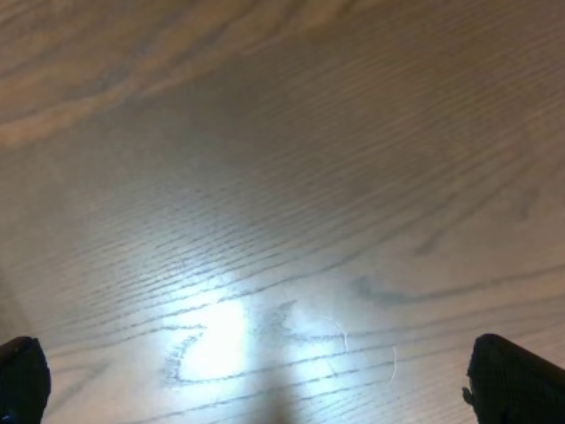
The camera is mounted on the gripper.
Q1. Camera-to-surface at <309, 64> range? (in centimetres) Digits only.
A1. 29.9

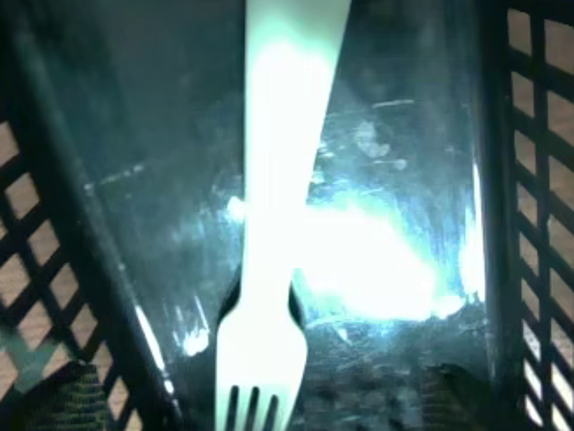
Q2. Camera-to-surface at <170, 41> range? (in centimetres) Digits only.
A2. 12.2

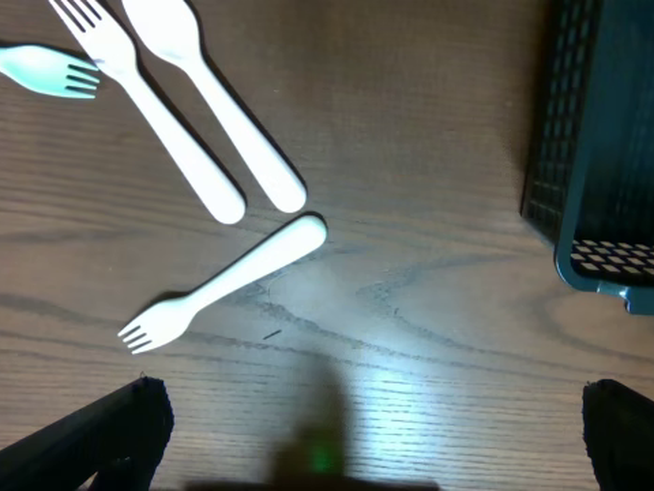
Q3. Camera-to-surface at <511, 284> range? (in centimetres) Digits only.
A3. 29.8

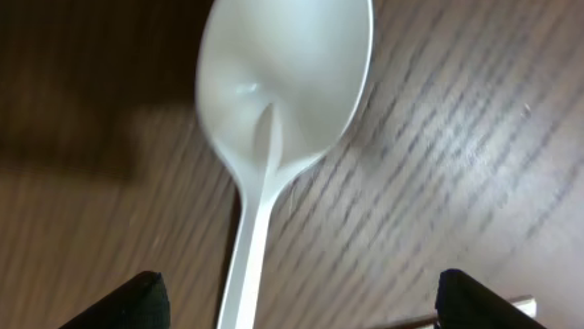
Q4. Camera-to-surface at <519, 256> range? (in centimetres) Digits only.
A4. 14.5

